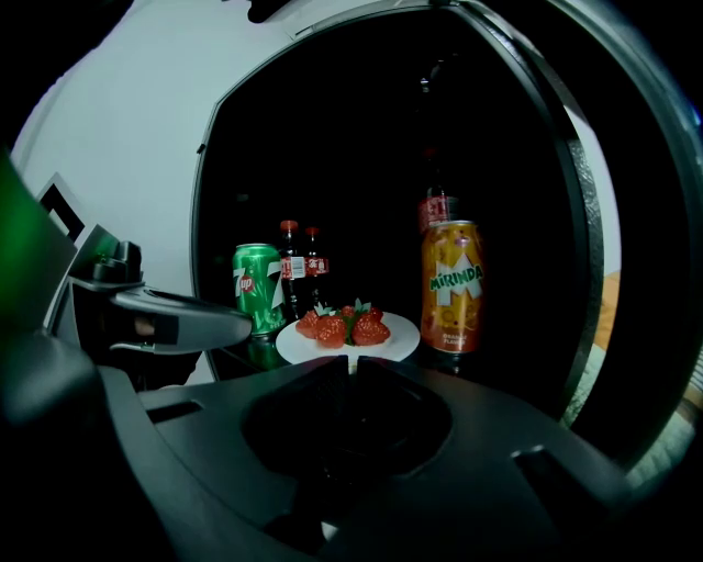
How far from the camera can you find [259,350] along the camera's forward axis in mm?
163

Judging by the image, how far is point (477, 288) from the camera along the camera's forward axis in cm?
11.0

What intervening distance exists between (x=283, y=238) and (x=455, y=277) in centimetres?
23.8

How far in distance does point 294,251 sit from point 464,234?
0.222m

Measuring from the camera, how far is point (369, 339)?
0.140 metres

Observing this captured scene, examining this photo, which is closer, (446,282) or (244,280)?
(446,282)

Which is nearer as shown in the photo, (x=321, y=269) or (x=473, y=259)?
(x=473, y=259)

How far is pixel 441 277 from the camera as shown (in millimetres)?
123

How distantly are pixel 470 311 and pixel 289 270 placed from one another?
8.81 inches

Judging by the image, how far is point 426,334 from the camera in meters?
0.137

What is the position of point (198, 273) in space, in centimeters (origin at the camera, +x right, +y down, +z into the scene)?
(-18.4, -0.6, 15.6)

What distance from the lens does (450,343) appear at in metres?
0.120

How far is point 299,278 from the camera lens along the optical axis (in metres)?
0.249

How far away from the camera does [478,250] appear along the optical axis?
0.359ft

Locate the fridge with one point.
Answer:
[361, 144]

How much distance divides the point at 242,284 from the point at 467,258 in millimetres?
229

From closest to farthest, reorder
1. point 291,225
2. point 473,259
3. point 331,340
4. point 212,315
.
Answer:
point 212,315 → point 473,259 → point 331,340 → point 291,225

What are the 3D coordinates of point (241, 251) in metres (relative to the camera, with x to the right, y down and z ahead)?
(-0.135, -0.032, 0.178)
